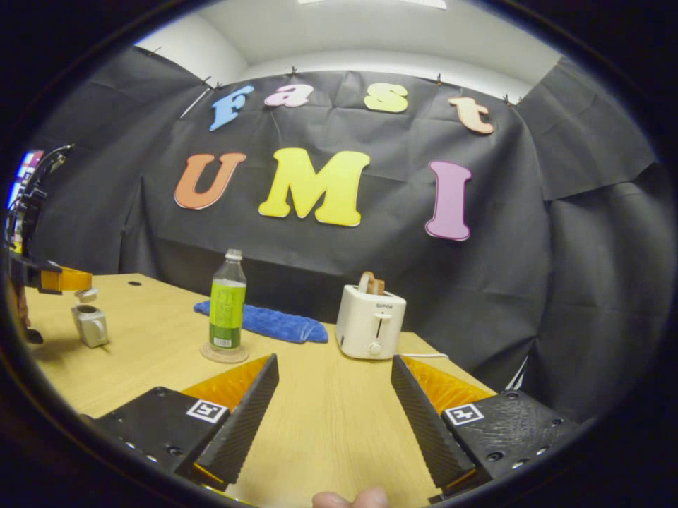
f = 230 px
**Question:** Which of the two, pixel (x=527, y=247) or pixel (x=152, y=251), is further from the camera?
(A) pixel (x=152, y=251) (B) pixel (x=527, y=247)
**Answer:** (A)

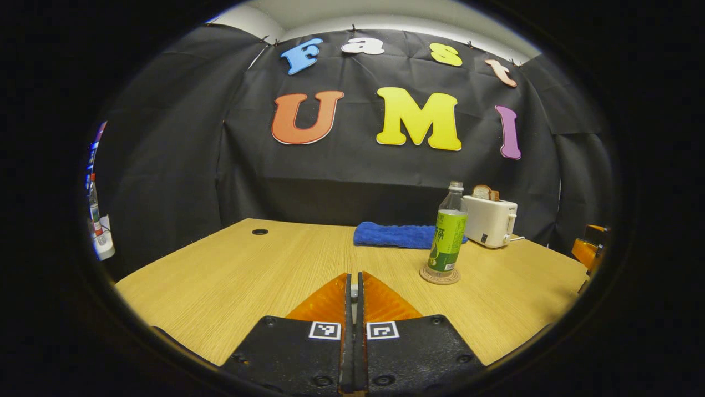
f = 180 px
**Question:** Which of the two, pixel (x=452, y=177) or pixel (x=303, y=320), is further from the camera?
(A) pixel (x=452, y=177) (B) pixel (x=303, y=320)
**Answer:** (A)

